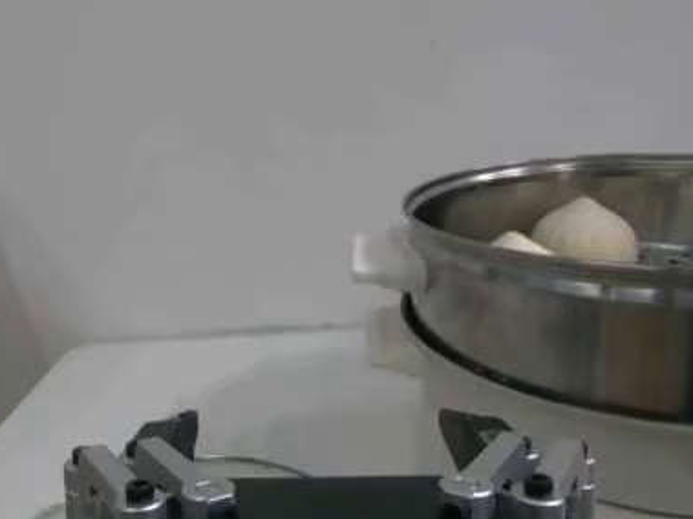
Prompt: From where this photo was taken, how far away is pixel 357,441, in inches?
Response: I'd say 20.6 inches.

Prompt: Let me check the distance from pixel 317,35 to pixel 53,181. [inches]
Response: ~13.8 inches

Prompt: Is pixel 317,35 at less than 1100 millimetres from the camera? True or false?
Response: true

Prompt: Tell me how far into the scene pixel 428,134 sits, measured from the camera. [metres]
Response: About 0.684 metres.

